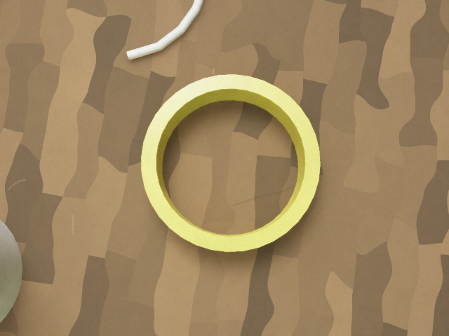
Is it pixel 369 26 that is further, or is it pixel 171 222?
pixel 369 26

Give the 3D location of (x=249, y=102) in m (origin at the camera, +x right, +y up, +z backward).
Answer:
(0.014, 0.037, -0.265)

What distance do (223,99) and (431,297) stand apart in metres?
0.157

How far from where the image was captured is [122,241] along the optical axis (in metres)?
0.258

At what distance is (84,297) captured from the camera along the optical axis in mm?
255

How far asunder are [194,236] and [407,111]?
0.139 metres

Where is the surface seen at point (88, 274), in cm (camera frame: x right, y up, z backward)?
(-7.4, -5.8, -25.6)

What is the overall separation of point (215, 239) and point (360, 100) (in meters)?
0.115

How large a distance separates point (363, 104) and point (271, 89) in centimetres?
6.0

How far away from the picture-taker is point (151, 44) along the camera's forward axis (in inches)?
10.46

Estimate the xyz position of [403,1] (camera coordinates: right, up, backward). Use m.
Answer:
(0.104, 0.097, -0.273)

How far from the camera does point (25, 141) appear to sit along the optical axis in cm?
26.4

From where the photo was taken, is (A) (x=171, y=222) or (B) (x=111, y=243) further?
(B) (x=111, y=243)

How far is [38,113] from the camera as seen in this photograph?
0.873 ft

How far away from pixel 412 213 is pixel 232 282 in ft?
0.348

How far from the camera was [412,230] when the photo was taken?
258 mm

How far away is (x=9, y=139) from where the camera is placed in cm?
26.4

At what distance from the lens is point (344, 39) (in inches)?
10.64

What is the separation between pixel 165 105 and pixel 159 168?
0.034 metres

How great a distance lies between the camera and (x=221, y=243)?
0.768 feet
